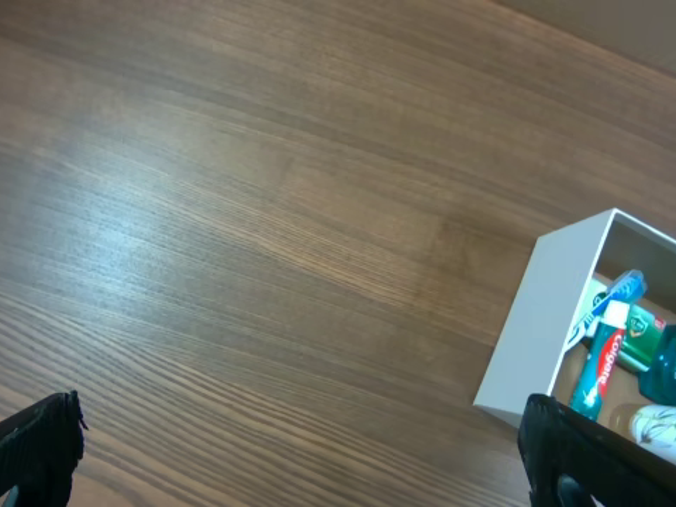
Need the farther of point 110,237 and point 579,430 from the camera.
(1) point 110,237
(2) point 579,430
Answer: 1
Please tell me the depth of point 423,97 as seen from the camera.
(1) 134 centimeters
(2) 31 centimeters
(3) 82 centimeters
(4) 50 centimeters
Answer: 4
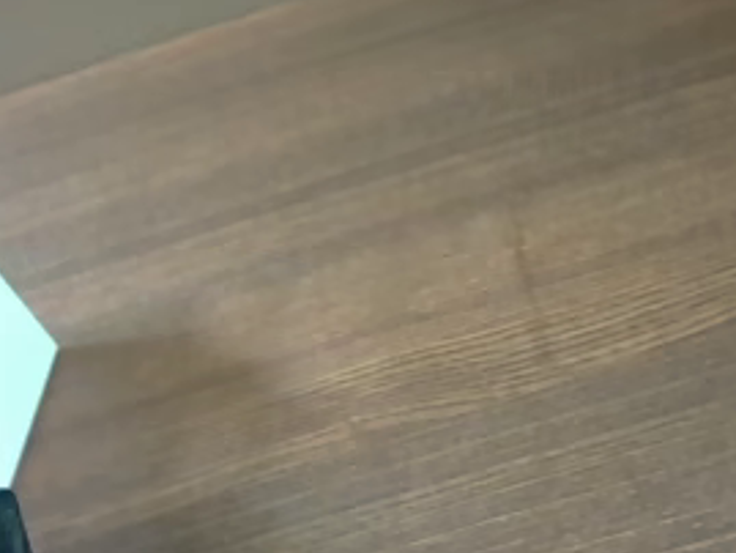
Need the farther of point 663,212 and point 108,277 from the camera.
(1) point 663,212
(2) point 108,277
Answer: 2
Please tell me the depth of point 608,458 as seen from the camera.
(1) 28 centimeters
(2) 59 centimeters
Answer: 1
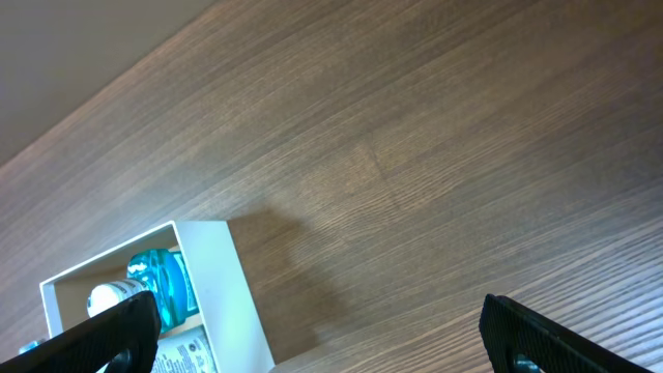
Need the farther of point 515,92 and point 71,47 from the camera.
(1) point 71,47
(2) point 515,92
Answer: 1
Please tell me the depth of point 326,45 as seen from the camera.
(1) 15 centimeters
(2) 9 centimeters
(3) 43 centimeters
(4) 25 centimeters
Answer: 3
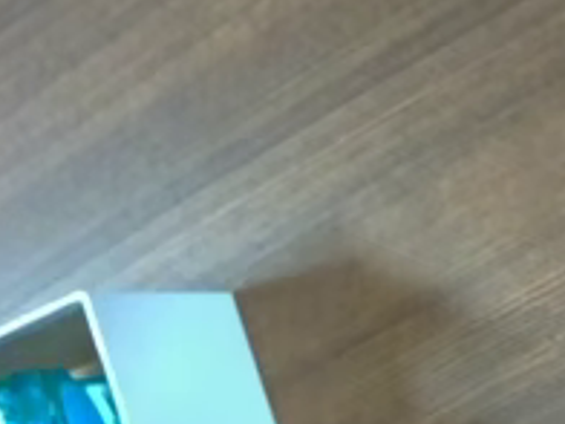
Please tell me the depth of point 341,122 as seen from the camera.
(1) 43 centimeters
(2) 8 centimeters
(3) 25 centimeters
(4) 14 centimeters
Answer: 1
